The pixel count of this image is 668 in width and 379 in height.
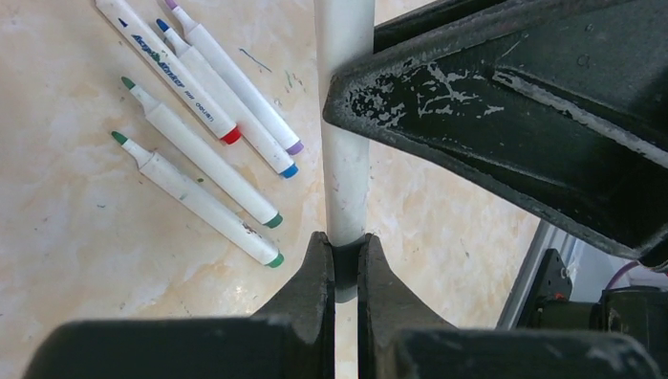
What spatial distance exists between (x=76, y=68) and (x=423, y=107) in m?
0.178

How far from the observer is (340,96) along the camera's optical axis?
0.091 metres

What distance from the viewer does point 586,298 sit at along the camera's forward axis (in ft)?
1.815

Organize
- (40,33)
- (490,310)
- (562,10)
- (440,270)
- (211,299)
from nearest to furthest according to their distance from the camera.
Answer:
(562,10) → (40,33) → (211,299) → (440,270) → (490,310)

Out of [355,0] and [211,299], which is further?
[211,299]

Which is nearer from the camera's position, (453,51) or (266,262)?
(453,51)

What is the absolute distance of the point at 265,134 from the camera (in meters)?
0.247

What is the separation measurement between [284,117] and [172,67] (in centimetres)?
7.6

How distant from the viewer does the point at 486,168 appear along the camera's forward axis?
0.098 m

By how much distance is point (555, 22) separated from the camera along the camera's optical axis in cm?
7.8

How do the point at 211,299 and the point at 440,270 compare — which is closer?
the point at 211,299

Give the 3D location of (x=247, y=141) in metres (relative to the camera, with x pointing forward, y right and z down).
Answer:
(0.249, -0.052, -0.029)

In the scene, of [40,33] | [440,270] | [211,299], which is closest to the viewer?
[40,33]

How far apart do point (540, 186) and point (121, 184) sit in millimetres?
185

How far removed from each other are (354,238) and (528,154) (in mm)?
54

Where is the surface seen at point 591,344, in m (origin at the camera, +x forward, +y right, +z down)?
(0.032, 0.020, 0.012)

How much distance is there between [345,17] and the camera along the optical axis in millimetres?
84

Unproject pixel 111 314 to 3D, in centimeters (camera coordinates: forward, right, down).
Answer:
(19.3, -10.3, 5.8)

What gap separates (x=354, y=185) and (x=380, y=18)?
27.8 cm

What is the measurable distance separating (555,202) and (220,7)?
224 millimetres

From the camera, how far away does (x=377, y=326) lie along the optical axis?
0.071m

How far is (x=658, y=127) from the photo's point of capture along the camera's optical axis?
0.292 feet

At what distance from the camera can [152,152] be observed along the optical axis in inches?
8.34
